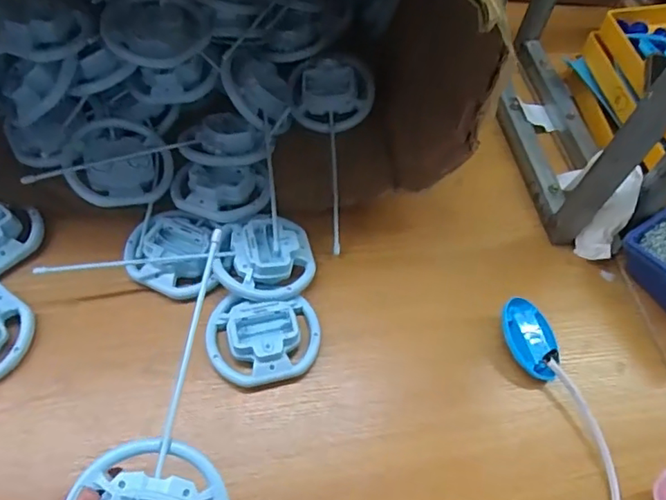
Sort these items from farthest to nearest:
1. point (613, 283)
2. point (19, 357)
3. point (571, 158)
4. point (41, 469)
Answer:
point (571, 158) → point (613, 283) → point (19, 357) → point (41, 469)

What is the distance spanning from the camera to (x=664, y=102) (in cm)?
43.1

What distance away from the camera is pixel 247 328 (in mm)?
501

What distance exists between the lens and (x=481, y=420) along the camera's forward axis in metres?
0.493

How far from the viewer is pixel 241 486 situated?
1.494 feet

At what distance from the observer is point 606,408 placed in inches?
19.66

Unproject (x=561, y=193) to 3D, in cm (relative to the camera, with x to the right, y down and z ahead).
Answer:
(25.7, -6.4, 60.6)

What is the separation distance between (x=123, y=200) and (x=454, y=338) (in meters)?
0.366

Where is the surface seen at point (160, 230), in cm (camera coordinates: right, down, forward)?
(-17.3, -1.9, 55.1)

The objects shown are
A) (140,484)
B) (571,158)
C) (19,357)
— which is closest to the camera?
(140,484)

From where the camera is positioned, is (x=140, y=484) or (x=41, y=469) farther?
(x=41, y=469)

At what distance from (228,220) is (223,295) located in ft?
0.252

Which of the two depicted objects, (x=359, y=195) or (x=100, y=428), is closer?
(x=100, y=428)

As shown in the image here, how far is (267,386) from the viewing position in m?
0.499

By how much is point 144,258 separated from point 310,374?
0.201 m

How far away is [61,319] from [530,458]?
0.453m

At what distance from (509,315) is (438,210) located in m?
0.158

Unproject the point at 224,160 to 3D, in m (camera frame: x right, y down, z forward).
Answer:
(-0.114, -0.094, 0.576)

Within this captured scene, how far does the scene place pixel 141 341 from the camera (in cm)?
51.7

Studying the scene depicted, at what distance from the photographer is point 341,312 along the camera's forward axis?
1.791 feet

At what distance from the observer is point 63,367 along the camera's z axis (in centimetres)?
49.8

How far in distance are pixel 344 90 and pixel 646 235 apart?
361 mm

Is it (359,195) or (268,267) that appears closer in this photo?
(268,267)
